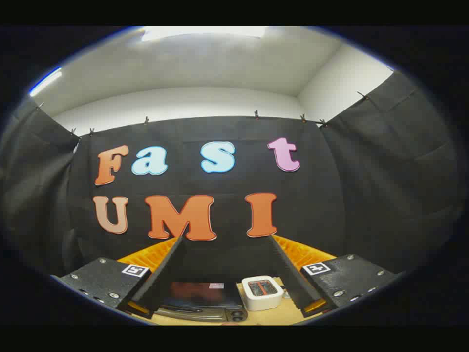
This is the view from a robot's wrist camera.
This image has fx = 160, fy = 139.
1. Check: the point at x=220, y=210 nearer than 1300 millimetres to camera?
yep
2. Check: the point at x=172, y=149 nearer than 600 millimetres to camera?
nope
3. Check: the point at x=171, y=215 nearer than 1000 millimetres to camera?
yep
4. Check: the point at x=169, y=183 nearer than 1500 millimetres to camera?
yep
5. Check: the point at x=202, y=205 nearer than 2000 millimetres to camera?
yep
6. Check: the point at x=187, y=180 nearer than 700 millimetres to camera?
nope
